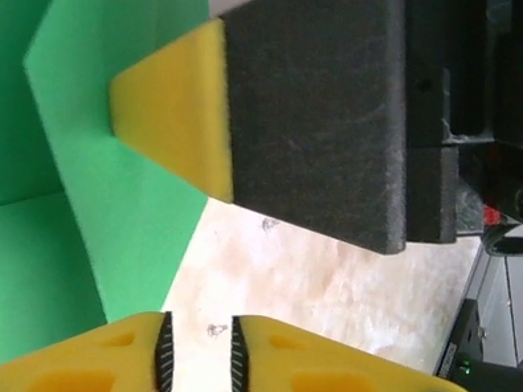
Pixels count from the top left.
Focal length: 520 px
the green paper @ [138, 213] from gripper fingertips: 6.9 cm
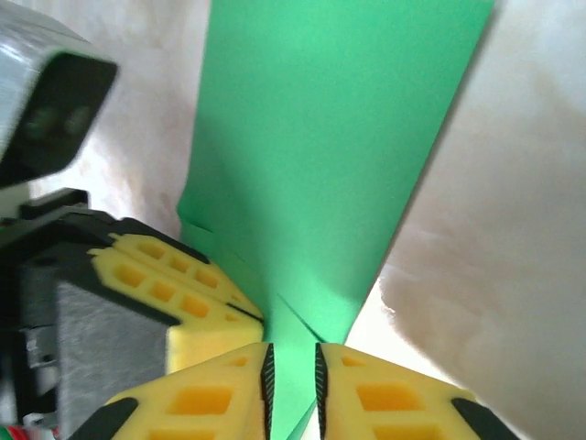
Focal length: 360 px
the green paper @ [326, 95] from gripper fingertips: 7.2 cm
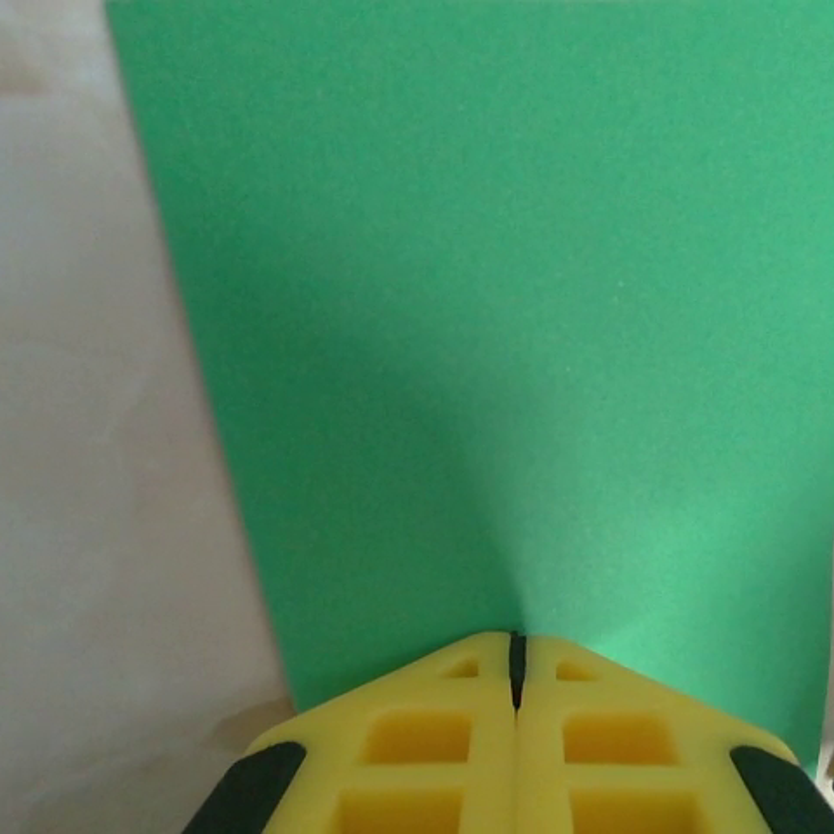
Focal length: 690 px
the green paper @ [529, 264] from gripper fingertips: 5.5 cm
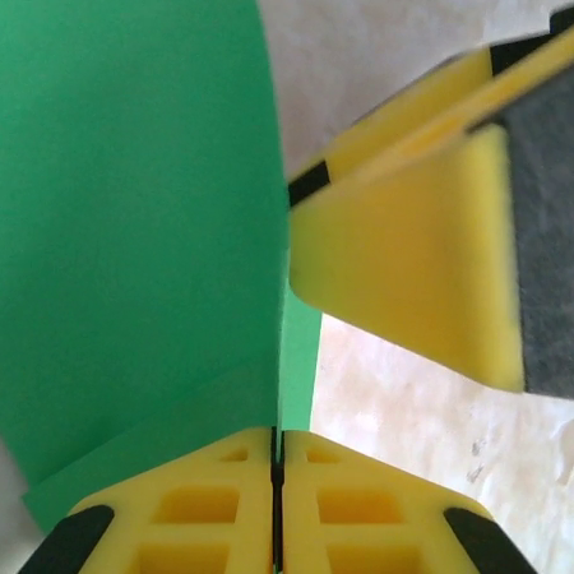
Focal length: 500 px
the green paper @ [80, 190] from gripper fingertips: 7.0 cm
